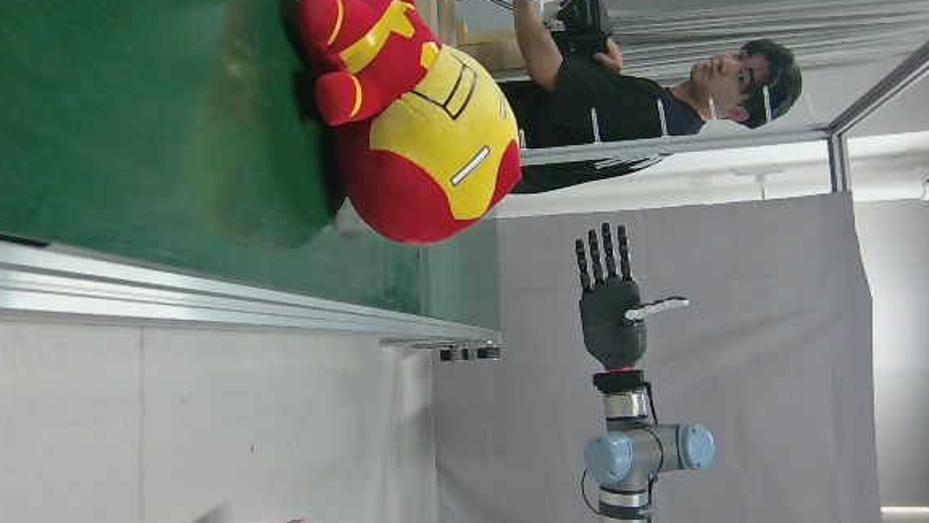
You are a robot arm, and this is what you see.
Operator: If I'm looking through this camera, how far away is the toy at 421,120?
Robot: Roughly 0.452 m.
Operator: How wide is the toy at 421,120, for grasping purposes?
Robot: Roughly 0.096 m.
